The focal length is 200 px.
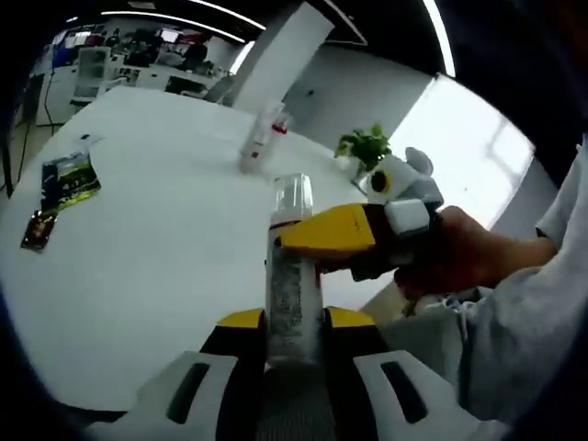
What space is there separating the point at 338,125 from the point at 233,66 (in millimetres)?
3640

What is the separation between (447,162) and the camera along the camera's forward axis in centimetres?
176.7

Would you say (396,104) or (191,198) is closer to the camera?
(191,198)

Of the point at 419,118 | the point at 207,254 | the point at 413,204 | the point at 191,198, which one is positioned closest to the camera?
the point at 413,204

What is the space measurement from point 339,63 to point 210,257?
382.4cm

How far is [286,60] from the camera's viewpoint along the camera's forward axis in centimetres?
215.2

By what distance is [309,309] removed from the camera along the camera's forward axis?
93 millimetres

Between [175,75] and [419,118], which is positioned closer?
[175,75]

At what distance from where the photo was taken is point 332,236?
0.315 feet

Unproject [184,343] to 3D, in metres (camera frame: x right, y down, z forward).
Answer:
(-0.104, 0.113, 0.131)

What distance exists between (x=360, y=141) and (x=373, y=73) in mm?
2379

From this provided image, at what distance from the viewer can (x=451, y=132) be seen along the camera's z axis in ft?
5.501

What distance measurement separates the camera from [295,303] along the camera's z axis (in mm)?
95

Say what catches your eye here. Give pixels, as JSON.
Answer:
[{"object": "slim clear-capped bottle", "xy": [291, 275]}]

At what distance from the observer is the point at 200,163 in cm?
37.3

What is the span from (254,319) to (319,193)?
551 millimetres

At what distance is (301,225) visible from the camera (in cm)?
9.8

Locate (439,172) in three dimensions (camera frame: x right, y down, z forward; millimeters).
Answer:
(1727, -586, 1854)
